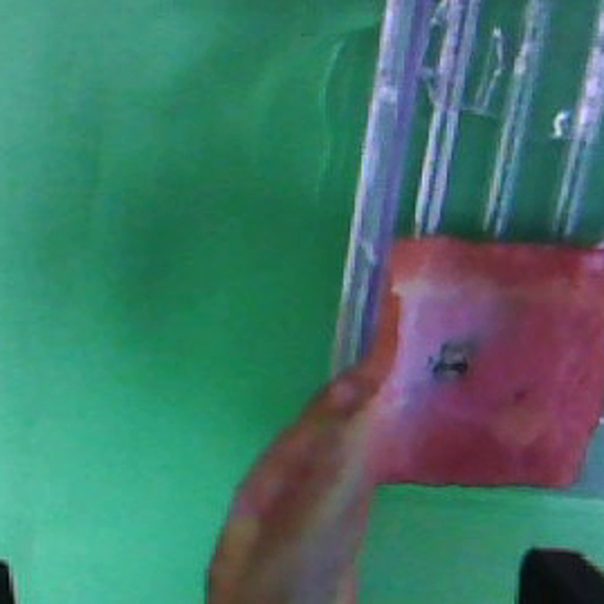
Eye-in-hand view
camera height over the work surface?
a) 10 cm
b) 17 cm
b)
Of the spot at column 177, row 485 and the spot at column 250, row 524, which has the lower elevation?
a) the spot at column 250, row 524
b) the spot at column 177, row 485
b)
